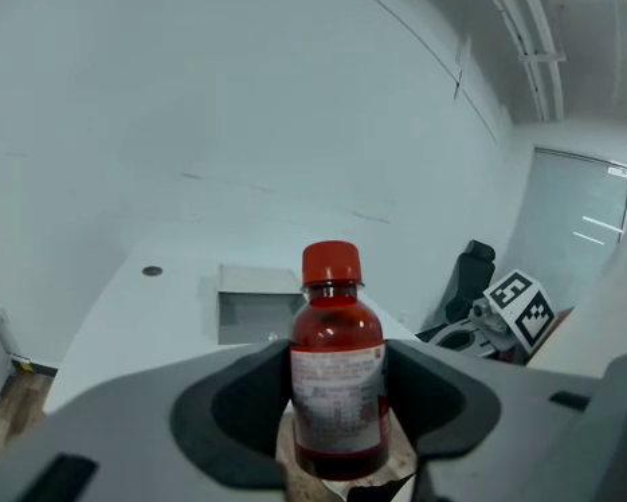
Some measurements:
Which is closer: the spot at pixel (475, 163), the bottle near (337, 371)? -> The bottle near (337, 371)
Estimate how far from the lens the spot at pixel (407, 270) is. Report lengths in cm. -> 131.9 cm
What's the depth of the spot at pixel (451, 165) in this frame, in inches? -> 44.9 in
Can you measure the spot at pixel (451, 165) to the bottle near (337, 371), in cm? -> 155.7 cm
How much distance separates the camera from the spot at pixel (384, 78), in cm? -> 73.5 cm
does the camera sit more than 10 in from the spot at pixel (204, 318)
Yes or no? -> Yes
